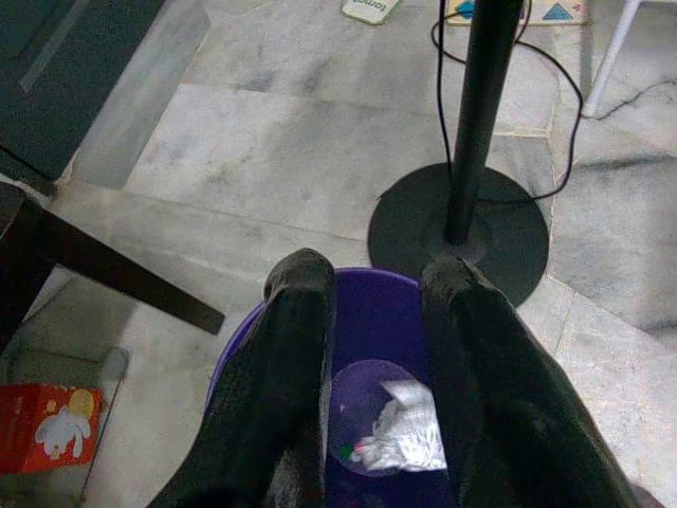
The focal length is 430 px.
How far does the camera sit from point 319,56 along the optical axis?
0.883 m

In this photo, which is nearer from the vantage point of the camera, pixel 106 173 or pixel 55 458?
pixel 55 458

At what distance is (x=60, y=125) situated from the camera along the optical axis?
87.9 cm

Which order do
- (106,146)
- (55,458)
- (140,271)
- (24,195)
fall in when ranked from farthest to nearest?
(106,146)
(55,458)
(140,271)
(24,195)

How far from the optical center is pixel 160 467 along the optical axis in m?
0.645

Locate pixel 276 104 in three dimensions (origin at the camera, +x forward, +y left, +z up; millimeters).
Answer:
(863, 123, 290)

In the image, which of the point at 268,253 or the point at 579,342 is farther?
the point at 268,253

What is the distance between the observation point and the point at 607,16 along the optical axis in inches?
31.33

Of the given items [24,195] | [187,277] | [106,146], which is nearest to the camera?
[24,195]

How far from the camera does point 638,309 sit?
0.615 meters

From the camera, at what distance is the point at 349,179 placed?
2.541 feet

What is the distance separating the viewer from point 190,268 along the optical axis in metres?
0.772

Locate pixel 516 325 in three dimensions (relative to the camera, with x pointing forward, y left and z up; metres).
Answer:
(0.069, -0.029, -0.012)

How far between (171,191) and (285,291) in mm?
838

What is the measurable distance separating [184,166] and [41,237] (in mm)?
513

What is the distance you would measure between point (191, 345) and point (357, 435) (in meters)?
0.309

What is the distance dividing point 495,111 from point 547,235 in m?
0.315

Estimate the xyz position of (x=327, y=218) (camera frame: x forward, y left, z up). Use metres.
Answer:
(0.754, 0.019, 0.053)

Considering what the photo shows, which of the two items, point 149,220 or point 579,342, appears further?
point 149,220

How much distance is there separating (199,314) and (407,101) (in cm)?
53.2

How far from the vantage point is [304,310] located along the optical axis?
0.232 ft

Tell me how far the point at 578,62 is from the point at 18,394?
1.030m

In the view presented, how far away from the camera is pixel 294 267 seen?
90 mm
